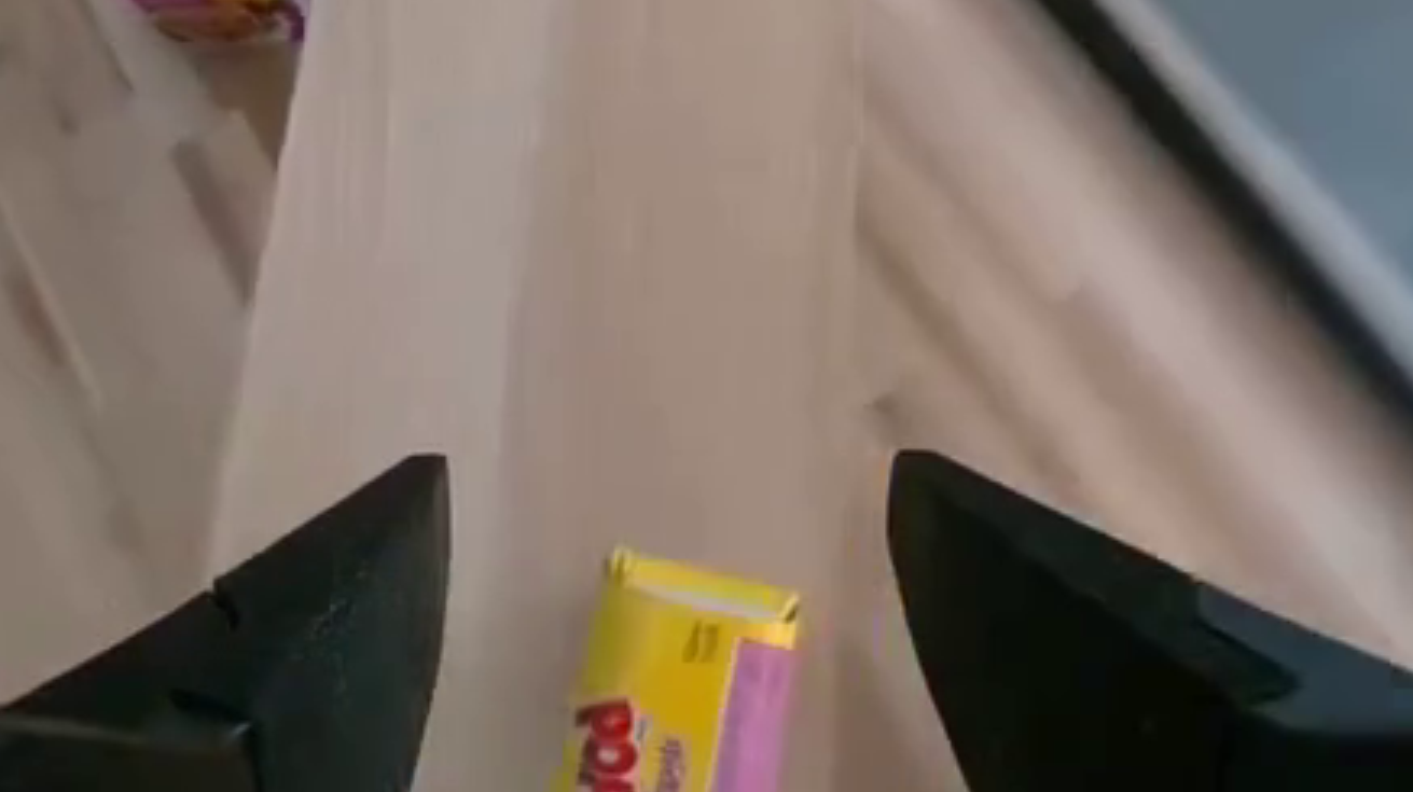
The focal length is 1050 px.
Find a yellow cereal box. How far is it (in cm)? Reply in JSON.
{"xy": [667, 783], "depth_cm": 18.4}
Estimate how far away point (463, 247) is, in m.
0.354
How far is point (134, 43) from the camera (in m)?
0.561
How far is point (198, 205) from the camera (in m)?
0.531
